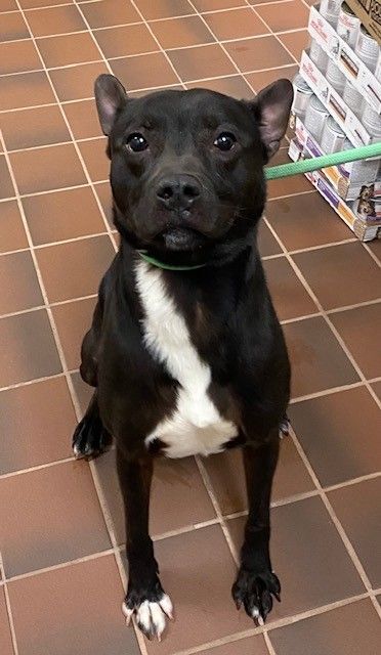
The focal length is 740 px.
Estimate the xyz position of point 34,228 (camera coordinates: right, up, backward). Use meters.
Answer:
(-0.51, 0.32, -2.41)

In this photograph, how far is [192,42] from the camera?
3152 mm

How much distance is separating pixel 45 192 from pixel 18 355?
713mm

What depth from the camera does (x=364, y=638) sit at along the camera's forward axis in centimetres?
154

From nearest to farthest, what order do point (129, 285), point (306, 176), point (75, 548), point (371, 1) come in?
point (129, 285) → point (75, 548) → point (371, 1) → point (306, 176)

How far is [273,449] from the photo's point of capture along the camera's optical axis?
144 cm

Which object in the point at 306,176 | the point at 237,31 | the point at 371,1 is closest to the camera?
the point at 371,1

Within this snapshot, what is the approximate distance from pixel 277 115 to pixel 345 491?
0.92 m

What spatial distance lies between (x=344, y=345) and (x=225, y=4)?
2049mm

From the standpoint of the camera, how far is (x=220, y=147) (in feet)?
3.84

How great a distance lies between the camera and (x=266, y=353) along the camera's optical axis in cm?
130

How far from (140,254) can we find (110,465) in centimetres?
77

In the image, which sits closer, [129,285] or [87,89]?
[129,285]

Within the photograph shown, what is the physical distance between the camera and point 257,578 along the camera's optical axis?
1.57 m

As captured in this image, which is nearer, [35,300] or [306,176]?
[35,300]

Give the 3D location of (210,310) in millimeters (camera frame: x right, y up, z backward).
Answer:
(33, 28, -1228)

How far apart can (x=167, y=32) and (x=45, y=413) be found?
78.8 inches

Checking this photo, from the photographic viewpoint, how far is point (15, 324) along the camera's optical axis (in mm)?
2146

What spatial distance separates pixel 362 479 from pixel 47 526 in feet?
2.48

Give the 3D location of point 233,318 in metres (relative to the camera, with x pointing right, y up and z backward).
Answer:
(0.07, 0.01, -1.25)

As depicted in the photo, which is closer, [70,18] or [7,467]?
[7,467]

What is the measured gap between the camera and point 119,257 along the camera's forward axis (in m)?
1.32

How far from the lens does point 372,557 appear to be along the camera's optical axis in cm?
165
